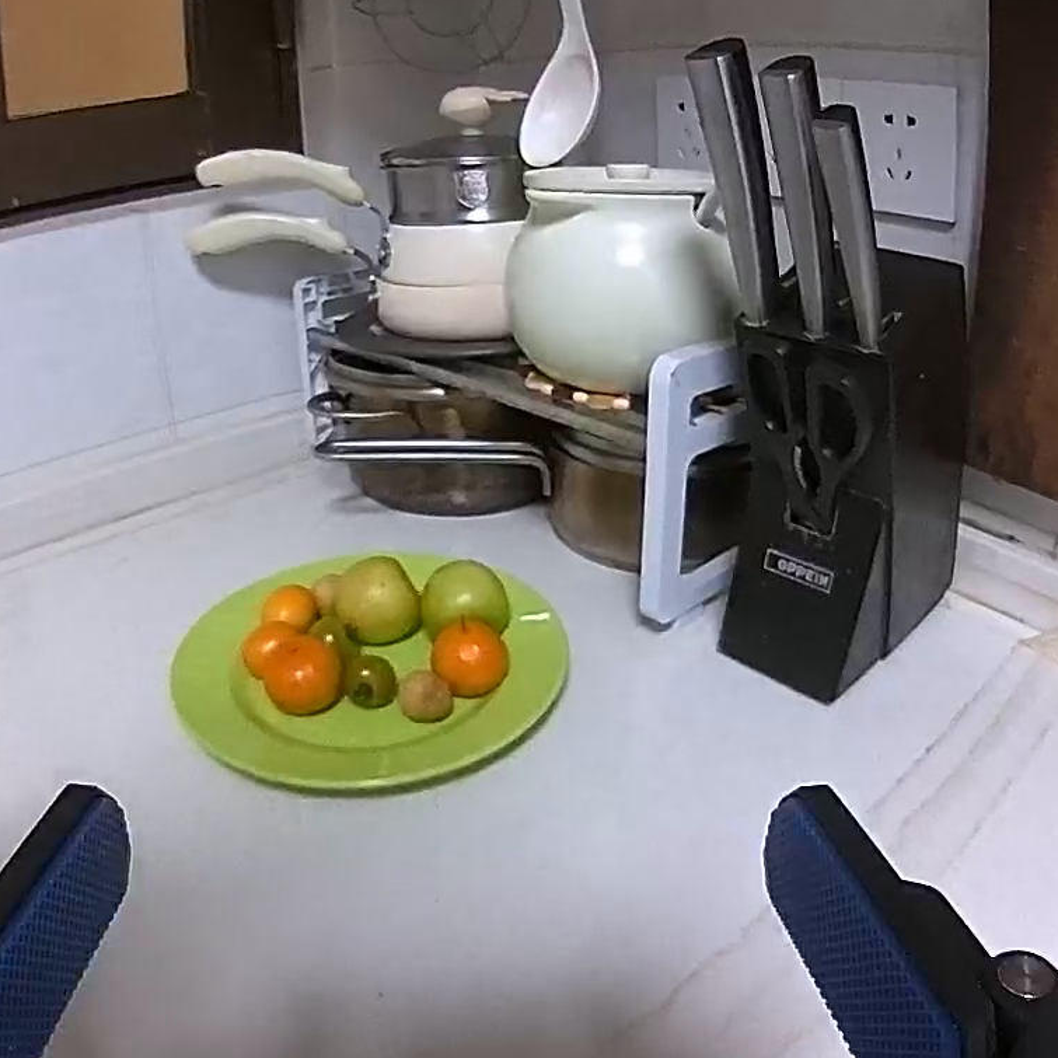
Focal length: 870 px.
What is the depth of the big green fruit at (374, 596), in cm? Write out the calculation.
True size ≈ 5.0 cm
Opposite edges: (349, 569), (409, 634)
Size in pixels = √((409 − 349)² + (634 − 569)²) = 88 px
Depth = focal length × true size / size in pixels = 870 × 5.0 / 88 = 49.4 cm
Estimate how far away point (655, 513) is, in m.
0.458
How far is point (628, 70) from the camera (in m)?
0.607
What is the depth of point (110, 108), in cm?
62.8
